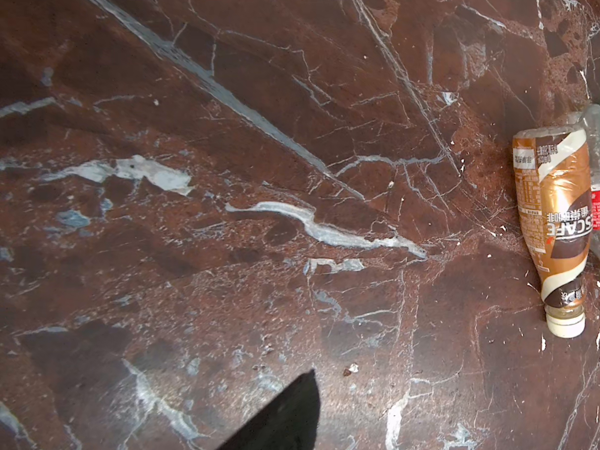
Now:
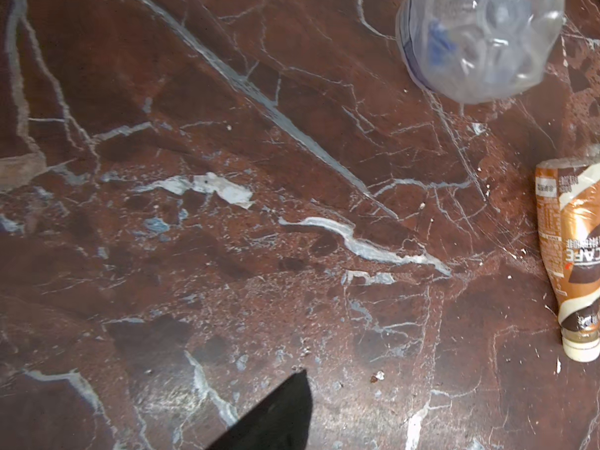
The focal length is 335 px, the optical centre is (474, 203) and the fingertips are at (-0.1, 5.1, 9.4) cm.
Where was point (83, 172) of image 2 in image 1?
out of view
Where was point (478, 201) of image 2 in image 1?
[453, 177]
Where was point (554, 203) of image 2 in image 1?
[532, 175]
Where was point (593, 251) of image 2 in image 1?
[575, 224]
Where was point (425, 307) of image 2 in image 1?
[400, 292]
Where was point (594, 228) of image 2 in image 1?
[576, 200]
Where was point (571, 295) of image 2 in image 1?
[553, 271]
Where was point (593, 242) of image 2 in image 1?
[575, 214]
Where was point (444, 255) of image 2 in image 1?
[418, 236]
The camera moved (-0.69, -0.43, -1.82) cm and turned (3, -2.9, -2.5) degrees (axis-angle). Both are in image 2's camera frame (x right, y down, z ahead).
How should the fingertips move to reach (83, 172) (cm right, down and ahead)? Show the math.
Same point in image 1: out of view, so can't triangulate
Depth ≈ 18.0 cm
Right of the camera = (x - centre x) * depth / focal length = (83 - 474) * 18.0 / 335 = -21.0 cm
Down from the camera = (y - centre y) * depth / focal length = (172 - 203) * 18.0 / 335 = -1.7 cm
From the fingertips = (right, down, depth) - fingertips = (-21.0, -1.7, 18.0) - (-0.1, 5.1, 9.4) = (-20.9, -6.8, 8.6) cm
Between the fingers? no
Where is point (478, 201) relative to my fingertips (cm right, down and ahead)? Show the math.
Same point in image 1: (453, 177)
Lens distortion: small
Without the rotation = (453, 177) rotated by (-3, 2.9, 2.5) degrees = (471, 194)
Disparity in x = 471 - 478 = -7 px, too small to triangulate
Depth ≈ 28.4 cm
Right of the camera = (x - centre x) * depth / focal length = (478 - 474) * 28.4 / 335 = 0.3 cm
Down from the camera = (y - centre y) * depth / focal length = (201 - 203) * 28.4 / 335 = -0.2 cm
From the fingertips = (right, down, depth) - fingertips = (0.3, -0.2, 28.4) - (-0.1, 5.1, 9.4) = (0.4, -5.3, 19.0) cm
Between the fingers? no
